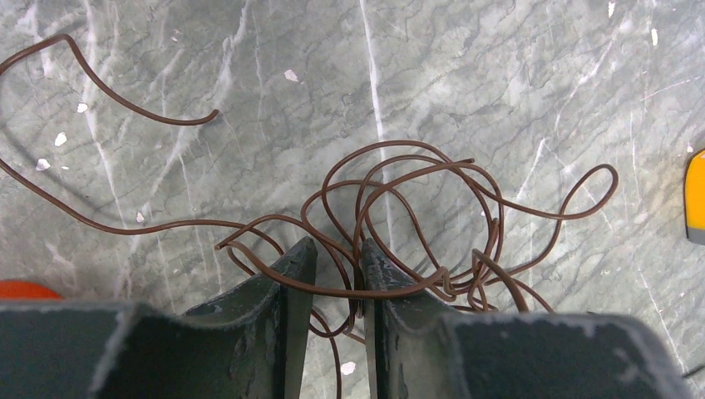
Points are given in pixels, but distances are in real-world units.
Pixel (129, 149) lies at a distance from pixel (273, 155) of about 5 cm.
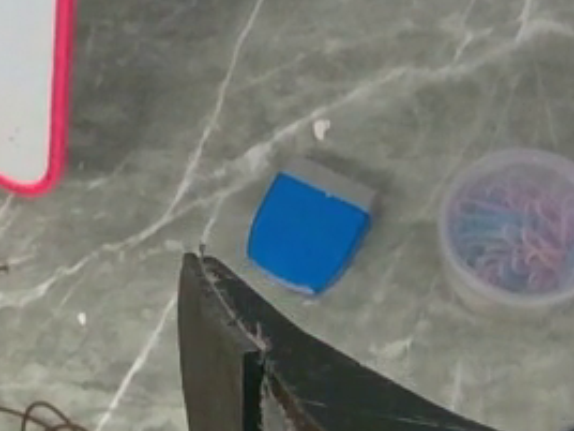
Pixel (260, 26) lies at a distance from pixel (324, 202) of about 10 cm.
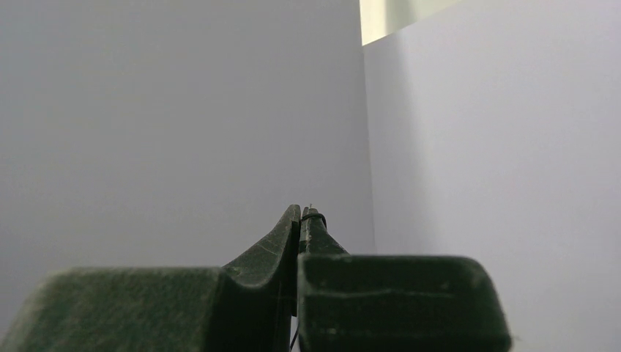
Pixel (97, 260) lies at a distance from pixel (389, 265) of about 85 cm.
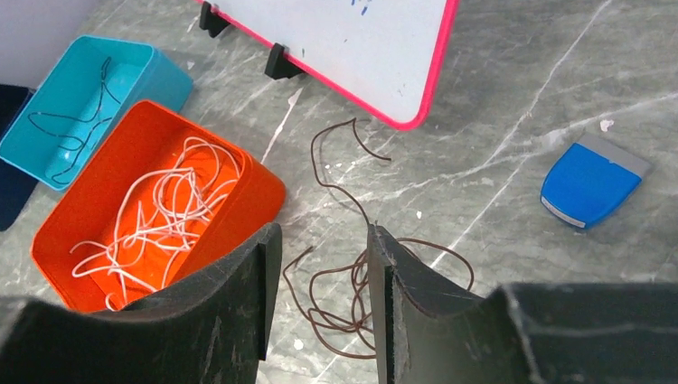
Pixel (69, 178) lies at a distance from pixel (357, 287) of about 41 cm.
